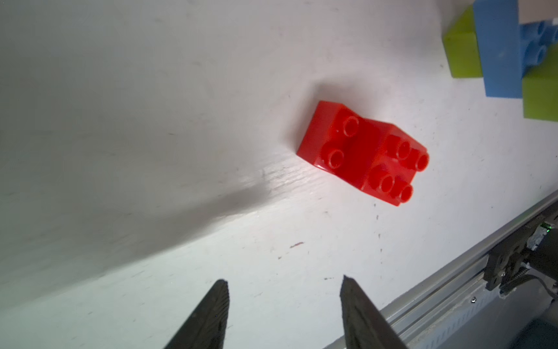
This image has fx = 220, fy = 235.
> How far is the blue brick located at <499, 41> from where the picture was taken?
Approximately 4.4 inches.
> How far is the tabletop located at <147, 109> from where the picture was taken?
Approximately 3.5 inches.
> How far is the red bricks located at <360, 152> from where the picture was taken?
Approximately 4.1 inches.
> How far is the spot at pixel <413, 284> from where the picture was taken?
Approximately 8.9 inches.
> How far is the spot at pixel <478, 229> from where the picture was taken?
Approximately 9.7 inches.
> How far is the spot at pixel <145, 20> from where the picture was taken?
Approximately 3.1 inches.
